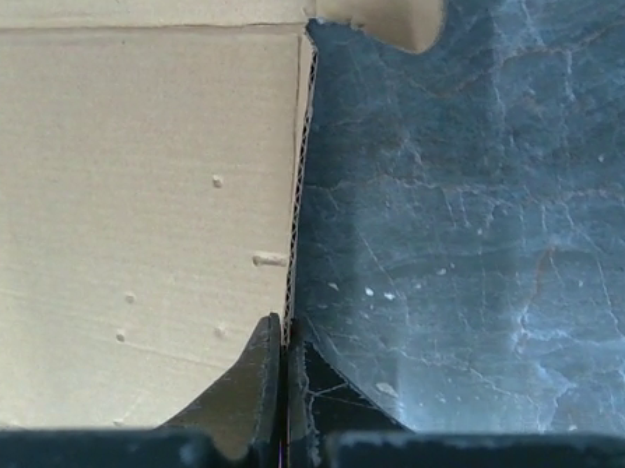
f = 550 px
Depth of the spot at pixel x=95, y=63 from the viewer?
7.4 in

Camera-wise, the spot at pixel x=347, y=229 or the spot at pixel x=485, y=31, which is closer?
the spot at pixel x=485, y=31

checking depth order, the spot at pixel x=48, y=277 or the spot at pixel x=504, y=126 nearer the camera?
the spot at pixel x=504, y=126

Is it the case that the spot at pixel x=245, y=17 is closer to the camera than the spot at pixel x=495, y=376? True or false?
true

